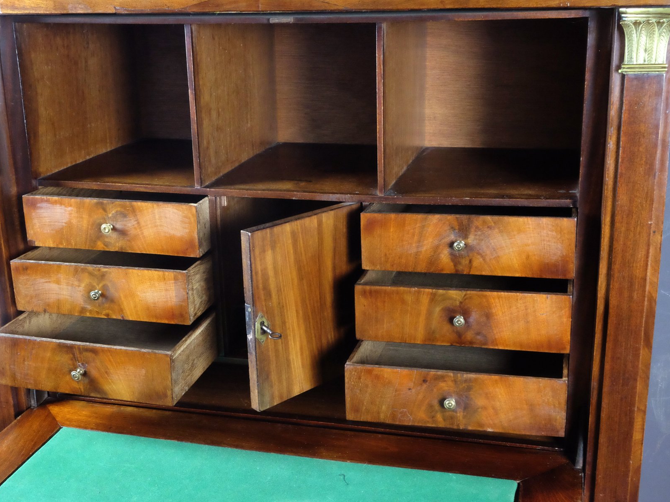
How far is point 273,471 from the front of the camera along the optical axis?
55.3 inches

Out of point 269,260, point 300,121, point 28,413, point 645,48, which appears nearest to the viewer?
point 645,48

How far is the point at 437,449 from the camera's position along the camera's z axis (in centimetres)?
147

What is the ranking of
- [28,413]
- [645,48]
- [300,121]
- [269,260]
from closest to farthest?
1. [645,48]
2. [269,260]
3. [28,413]
4. [300,121]

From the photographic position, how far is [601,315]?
1293 mm

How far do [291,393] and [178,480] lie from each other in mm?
269

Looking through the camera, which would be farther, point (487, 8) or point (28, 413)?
point (28, 413)

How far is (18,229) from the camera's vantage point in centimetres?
159

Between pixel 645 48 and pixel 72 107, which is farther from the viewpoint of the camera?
pixel 72 107

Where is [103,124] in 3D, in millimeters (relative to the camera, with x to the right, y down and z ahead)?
(-572, -312, 1791)

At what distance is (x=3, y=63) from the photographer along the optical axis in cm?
146

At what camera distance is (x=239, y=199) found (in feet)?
5.29

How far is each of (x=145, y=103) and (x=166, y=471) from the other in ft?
3.34

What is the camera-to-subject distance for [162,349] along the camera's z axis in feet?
5.14

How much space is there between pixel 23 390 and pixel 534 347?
44.2 inches

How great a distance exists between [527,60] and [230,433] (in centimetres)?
111

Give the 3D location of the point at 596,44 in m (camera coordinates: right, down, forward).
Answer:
(0.43, -0.34, 1.20)

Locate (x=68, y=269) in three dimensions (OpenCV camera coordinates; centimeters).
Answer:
(-56, 4, 151)

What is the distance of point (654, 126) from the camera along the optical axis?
118cm

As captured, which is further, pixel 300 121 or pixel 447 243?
pixel 300 121

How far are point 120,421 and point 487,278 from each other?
864 mm

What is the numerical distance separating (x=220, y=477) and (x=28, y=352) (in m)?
0.49

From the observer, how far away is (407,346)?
1.63 metres
